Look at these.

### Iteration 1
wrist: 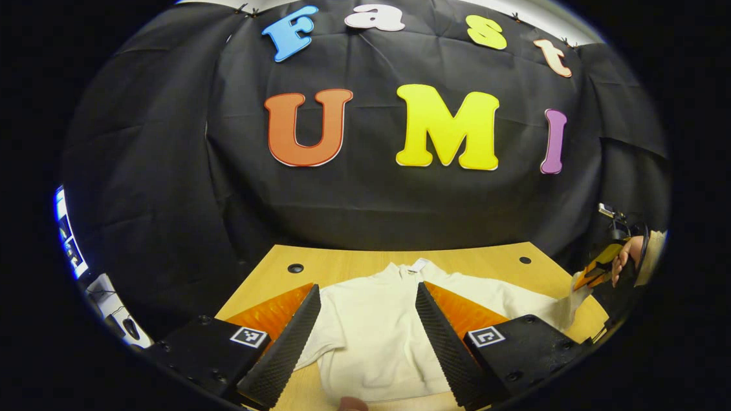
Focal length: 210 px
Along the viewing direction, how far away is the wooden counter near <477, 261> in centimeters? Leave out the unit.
61
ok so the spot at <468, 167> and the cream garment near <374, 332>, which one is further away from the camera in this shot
spot at <468, 167>
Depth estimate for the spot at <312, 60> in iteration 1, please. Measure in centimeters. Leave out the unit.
54
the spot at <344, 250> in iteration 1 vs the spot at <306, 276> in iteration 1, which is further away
spot at <344, 250> in iteration 1

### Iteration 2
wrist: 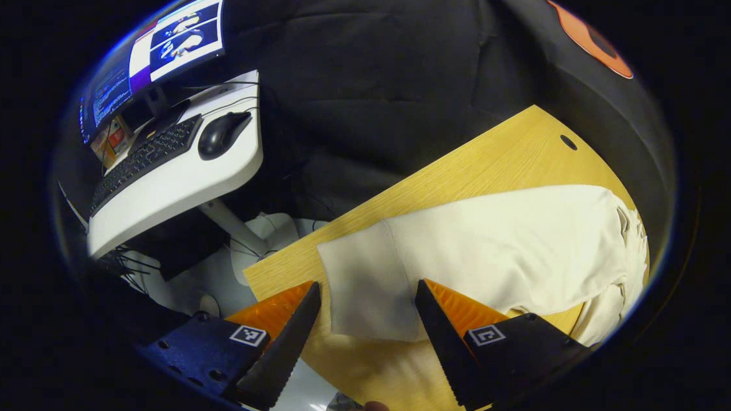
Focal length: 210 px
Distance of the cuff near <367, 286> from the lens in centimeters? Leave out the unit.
14
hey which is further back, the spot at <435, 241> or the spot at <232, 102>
spot at <232, 102>
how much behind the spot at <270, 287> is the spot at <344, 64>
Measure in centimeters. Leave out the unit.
31

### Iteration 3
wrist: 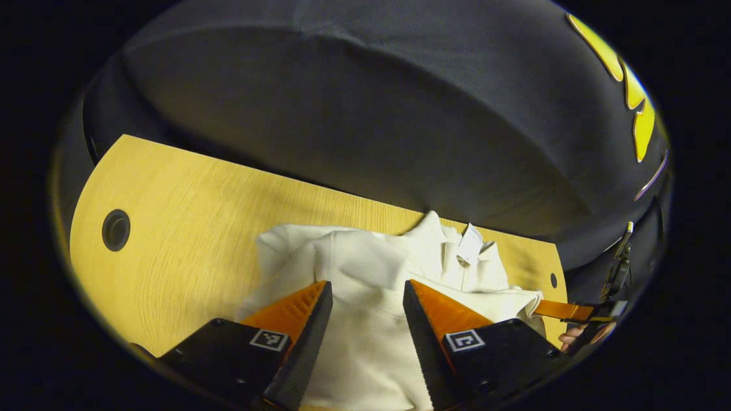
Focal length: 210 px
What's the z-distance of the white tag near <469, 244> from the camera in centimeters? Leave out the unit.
26
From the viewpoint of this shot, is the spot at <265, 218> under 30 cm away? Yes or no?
yes

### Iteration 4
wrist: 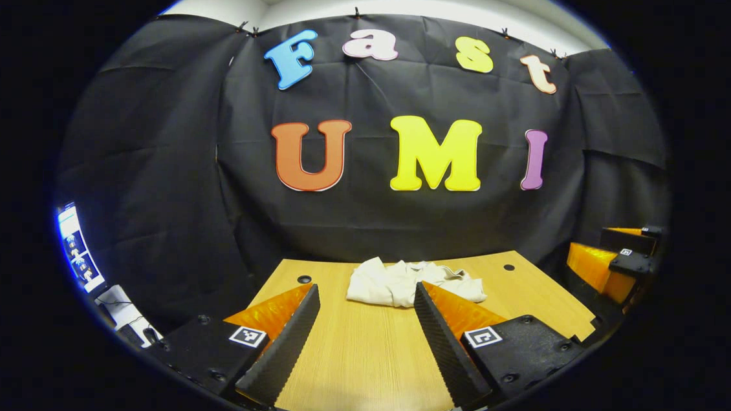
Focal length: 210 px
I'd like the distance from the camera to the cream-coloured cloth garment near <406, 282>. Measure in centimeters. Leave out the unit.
60
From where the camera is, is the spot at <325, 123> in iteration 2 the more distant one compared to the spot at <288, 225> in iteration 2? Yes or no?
no
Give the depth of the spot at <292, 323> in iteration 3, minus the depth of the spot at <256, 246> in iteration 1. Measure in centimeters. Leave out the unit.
-70
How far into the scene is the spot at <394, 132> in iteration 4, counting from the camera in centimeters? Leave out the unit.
68
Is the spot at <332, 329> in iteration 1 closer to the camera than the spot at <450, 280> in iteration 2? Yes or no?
no
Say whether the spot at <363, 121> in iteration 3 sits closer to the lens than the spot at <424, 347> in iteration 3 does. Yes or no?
no
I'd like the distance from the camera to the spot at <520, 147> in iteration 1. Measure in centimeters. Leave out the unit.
55
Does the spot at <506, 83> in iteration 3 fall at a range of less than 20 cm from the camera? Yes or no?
yes
